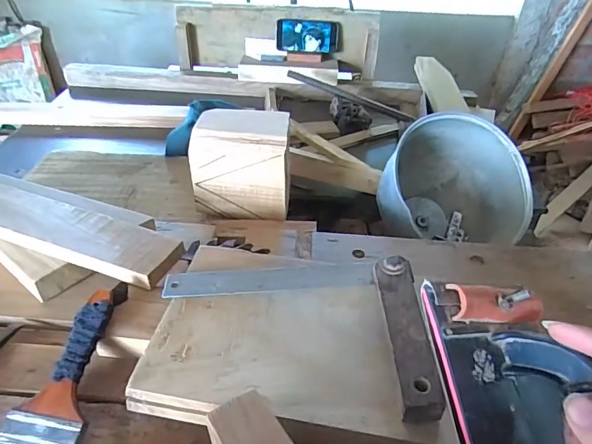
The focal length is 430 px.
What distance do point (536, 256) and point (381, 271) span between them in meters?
0.312

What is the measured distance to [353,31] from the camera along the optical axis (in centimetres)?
123.5

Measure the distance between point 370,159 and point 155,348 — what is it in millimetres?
761

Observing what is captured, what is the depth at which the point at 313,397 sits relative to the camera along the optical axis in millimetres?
352

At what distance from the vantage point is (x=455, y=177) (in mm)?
835

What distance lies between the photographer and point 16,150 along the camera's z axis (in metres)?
0.930

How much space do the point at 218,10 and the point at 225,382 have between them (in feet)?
3.702

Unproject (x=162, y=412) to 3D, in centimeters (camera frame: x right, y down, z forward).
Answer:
(-11.2, 16.0, 36.5)

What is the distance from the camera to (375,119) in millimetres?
1103

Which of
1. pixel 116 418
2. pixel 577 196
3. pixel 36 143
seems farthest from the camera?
pixel 577 196

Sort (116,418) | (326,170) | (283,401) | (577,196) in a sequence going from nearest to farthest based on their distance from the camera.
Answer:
(283,401) → (116,418) → (326,170) → (577,196)

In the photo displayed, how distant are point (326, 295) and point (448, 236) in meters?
0.436

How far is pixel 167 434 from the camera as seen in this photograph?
396 millimetres

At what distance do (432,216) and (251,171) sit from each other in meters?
0.364

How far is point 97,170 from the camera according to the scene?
0.799 m

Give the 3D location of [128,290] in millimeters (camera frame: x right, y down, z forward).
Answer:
(-186, 76, 483)

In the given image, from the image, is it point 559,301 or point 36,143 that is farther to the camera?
point 36,143

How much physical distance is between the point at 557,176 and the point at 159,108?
7.422 ft

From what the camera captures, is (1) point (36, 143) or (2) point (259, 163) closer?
(2) point (259, 163)

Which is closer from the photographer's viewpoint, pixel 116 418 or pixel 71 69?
pixel 116 418

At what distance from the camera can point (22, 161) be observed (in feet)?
2.985

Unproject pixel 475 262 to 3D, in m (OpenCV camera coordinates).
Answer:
(0.249, 0.056, 0.602)

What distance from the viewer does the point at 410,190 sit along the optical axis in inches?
32.32
